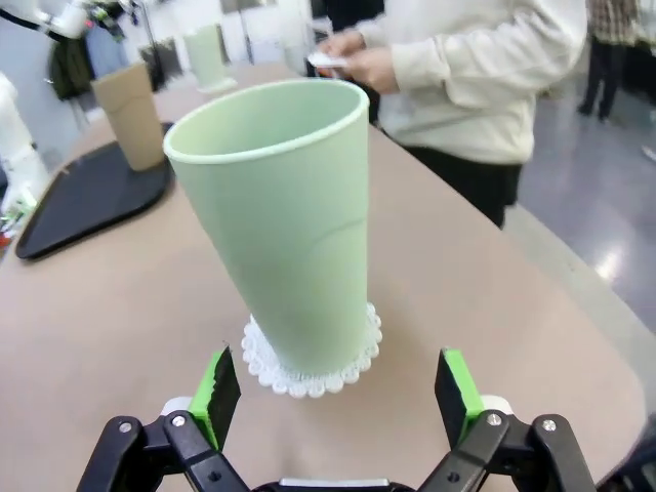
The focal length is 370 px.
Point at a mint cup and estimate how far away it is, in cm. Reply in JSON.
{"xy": [270, 163], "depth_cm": 11.4}
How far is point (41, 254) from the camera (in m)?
0.379
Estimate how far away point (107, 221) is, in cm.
39.1
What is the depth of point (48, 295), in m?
0.320
